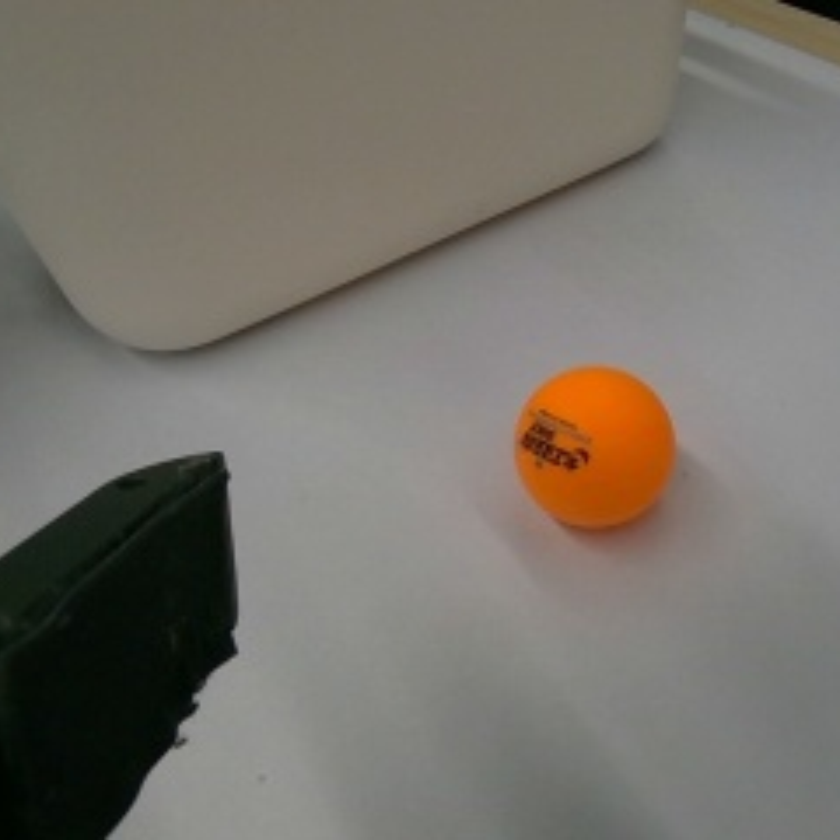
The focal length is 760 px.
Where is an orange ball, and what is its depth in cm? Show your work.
Location: (593, 442)
Opposite edges: (516, 448), (673, 448)
Size in the image = 673 - 516 = 157 px
True size ~ 3.8 cm
Distance from the camera = focal length * true size / size in the image = 760 * 3.8 / 157 = 18.4 cm
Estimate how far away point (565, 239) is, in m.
0.29
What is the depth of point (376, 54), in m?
0.22
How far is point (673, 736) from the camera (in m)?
0.16
